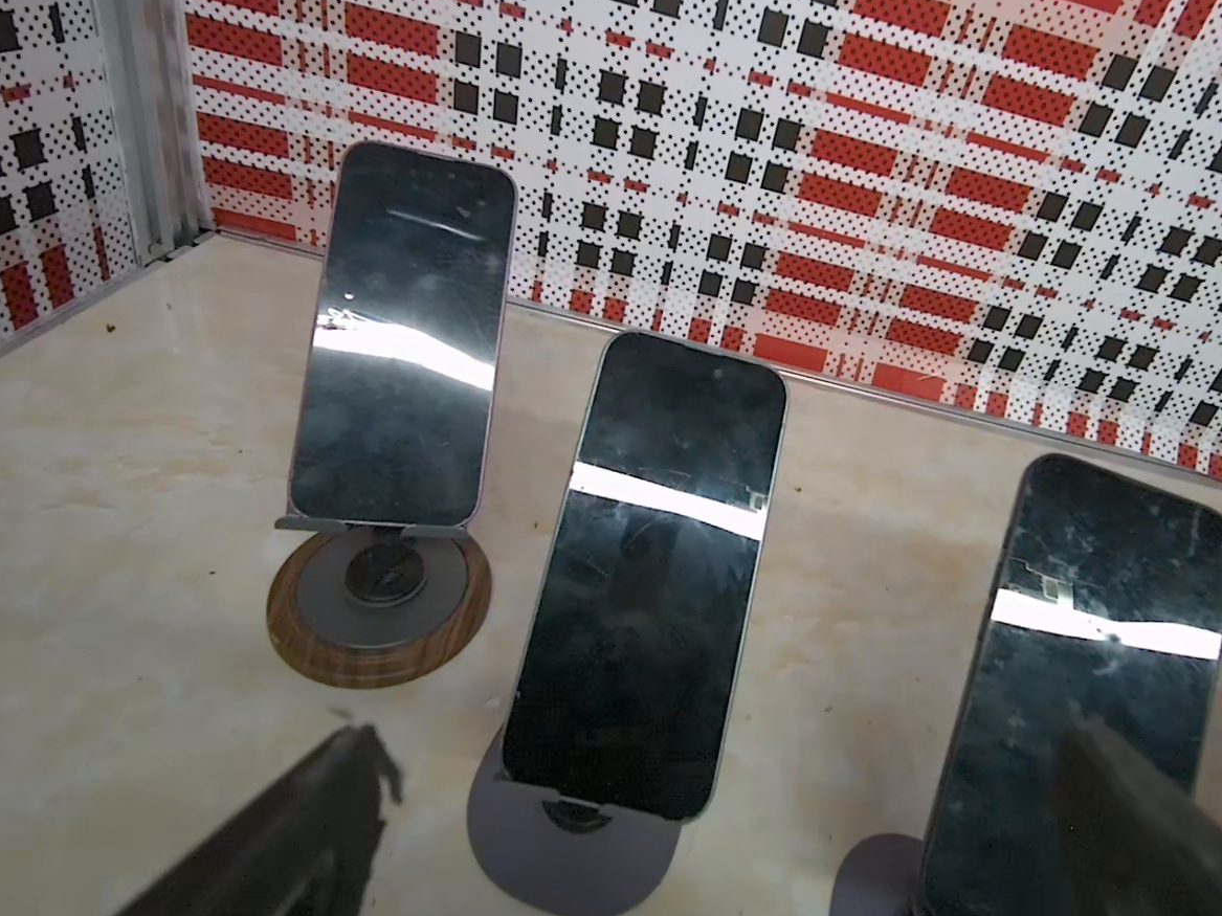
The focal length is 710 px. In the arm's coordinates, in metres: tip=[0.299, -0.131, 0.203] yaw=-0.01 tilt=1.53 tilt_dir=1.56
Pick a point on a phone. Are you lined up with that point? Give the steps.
Phone: pixel (636, 641)
Where the gripper would land if lowered vertically: below the picture
Error right in the picture ≈ 0.001 m
Error up in the picture ≈ 0.107 m
Picture right, in the arm's axes = (cos(yaw), sin(yaw)) = (cos(-0.01), sin(-0.01)) = (1.000, -0.010)
Picture up, in the arm's axes = (-sin(yaw), cos(yaw)) = (0.010, 1.000)
Move = error right · picture right + error up · picture up = 0.001 · (1.000, -0.010) + 0.107 · (0.010, 1.000) = (0.002, 0.107) m
New position = tip + move = (0.299, -0.131) + (0.002, 0.107) = (0.301, -0.024) m
Length of the move = √(0.002² + 0.107²) = 0.107 m
Lined up (within 0.02 m)? 0.107 ≥ 0.02, so no
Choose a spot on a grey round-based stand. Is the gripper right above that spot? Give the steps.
Grey round-based stand: pixel (573, 858)
Where the gripper would land if lowered vertically: below the picture
Error right in the picture ≈ -0.003 m
Error up in the picture ≈ 0.089 m
Picture right, in the arm's axes = (cos(yaw), sin(yaw)) = (cos(-0.01), sin(-0.01)) = (1.000, -0.010)
Picture up, in the arm's axes = (-sin(yaw), cos(yaw)) = (0.010, 1.000)
Move = error right · picture right + error up · picture up = -0.003 · (1.000, -0.010) + 0.089 · (0.010, 1.000) = (-0.002, 0.089) m
New position = tip + move = (0.299, -0.131) + (-0.002, 0.089) = (0.297, -0.042) m
Length of the move = √((-0.002)² + 0.089²) = 0.089 m
Lined up (within 0.02 m)? 0.089 ≥ 0.02, so no
